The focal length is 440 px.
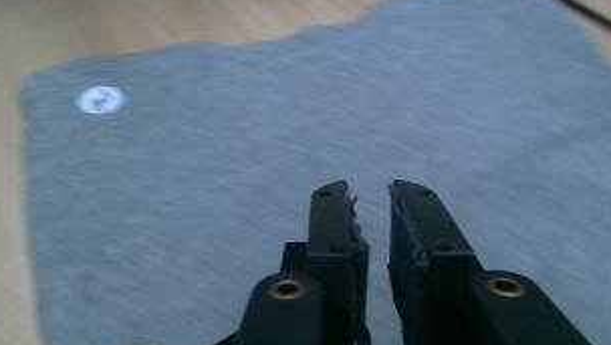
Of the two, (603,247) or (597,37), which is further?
(597,37)

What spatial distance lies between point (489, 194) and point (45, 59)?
0.236m

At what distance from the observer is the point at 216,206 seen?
6.89 inches

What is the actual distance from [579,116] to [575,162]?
0.089ft

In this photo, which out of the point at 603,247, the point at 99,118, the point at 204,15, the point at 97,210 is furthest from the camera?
the point at 204,15

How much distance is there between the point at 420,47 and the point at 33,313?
20.2 cm

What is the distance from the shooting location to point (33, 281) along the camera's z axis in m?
0.168

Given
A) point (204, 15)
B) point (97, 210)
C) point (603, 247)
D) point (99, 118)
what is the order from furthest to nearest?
point (204, 15) > point (99, 118) > point (97, 210) > point (603, 247)

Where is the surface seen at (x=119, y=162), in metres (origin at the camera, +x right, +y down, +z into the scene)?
(-0.080, -0.004, 0.195)

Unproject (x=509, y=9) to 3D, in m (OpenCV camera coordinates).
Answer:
(0.111, -0.089, 0.234)

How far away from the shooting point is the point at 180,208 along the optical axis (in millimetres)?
176

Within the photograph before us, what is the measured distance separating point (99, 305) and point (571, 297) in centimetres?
16.2

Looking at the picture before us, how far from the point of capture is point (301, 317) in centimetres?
6.0

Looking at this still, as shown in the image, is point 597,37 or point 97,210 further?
point 597,37

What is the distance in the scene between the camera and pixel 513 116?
189 mm

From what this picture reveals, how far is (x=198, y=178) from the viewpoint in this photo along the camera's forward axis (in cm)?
18.4

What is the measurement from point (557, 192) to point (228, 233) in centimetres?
12.8

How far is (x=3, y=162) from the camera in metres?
0.205

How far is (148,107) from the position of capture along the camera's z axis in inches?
8.38

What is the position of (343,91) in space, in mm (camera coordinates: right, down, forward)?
(18, -38, 208)

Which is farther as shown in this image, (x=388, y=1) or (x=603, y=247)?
(x=388, y=1)

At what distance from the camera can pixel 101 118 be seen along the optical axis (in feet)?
0.697

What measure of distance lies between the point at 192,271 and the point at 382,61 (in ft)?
0.436
